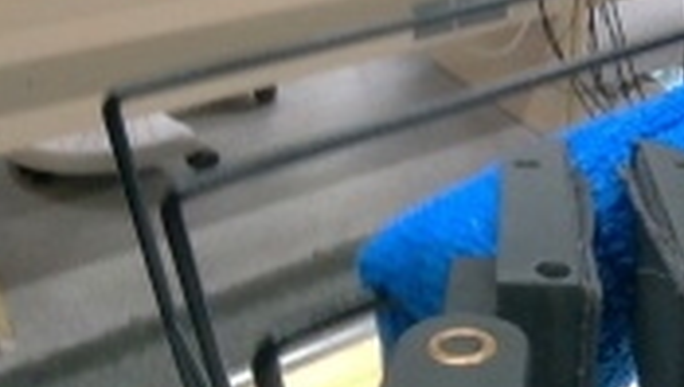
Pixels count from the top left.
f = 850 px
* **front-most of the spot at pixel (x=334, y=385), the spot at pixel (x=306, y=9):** the spot at pixel (x=334, y=385)
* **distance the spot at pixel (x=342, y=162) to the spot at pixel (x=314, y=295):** 0.44 metres
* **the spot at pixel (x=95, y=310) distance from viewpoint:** 1.54 metres
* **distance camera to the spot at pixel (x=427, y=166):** 1.84 metres
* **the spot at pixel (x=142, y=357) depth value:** 1.43 metres
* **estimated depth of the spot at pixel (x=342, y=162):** 1.88 metres
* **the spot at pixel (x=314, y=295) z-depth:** 1.52 metres
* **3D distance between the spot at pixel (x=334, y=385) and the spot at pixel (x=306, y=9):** 1.05 metres
